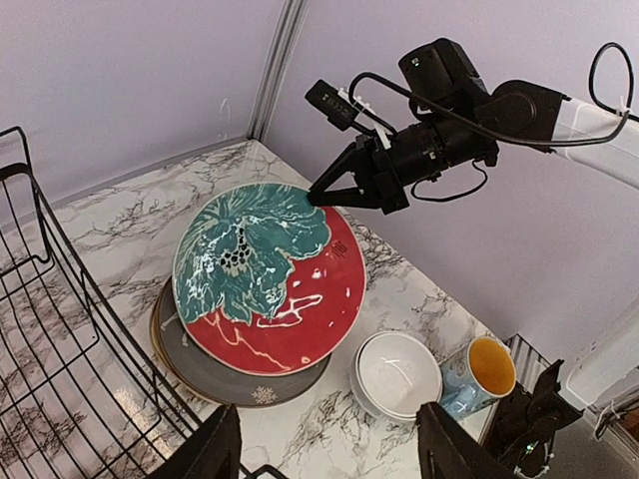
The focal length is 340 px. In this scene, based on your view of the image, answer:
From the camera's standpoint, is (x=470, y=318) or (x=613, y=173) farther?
(x=470, y=318)

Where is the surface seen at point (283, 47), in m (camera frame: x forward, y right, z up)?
(0.612, -0.088, 0.412)

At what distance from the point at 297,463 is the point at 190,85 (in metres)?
0.61

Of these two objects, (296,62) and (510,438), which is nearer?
(510,438)

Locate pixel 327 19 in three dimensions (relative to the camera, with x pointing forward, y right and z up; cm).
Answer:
(55.0, 0.5, 43.8)

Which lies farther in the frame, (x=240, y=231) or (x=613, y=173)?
(x=240, y=231)

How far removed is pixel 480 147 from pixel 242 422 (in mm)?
388

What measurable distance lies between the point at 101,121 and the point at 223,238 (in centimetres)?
32.0

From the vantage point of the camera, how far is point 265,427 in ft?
1.11

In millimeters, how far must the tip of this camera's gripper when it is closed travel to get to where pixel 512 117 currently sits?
282

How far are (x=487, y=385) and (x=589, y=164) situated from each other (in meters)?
0.30

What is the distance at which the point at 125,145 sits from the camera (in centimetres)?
50.2

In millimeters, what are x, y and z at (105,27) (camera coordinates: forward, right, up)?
(331, -306, 305)

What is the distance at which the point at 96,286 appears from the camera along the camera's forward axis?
0.23m

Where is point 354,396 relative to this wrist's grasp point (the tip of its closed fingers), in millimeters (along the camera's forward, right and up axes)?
(310, 37, -139)

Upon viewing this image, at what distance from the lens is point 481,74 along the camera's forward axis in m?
0.44

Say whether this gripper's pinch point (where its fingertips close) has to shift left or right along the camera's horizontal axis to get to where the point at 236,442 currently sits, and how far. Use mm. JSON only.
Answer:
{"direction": "left", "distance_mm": 28}

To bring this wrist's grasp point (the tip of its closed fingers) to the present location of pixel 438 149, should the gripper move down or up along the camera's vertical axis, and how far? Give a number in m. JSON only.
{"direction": "up", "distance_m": 0.149}

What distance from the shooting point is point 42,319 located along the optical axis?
0.31 meters

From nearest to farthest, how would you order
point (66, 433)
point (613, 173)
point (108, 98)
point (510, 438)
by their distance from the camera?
point (613, 173) < point (66, 433) < point (510, 438) < point (108, 98)

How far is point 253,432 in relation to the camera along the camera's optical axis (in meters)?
0.33

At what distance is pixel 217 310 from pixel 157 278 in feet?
0.44

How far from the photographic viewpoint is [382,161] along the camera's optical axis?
1.019 feet

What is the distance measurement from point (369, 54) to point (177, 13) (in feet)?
1.11

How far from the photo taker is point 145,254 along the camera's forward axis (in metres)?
0.44

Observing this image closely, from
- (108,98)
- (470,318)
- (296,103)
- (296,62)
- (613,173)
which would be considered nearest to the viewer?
(613,173)

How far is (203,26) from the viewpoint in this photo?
0.46 metres
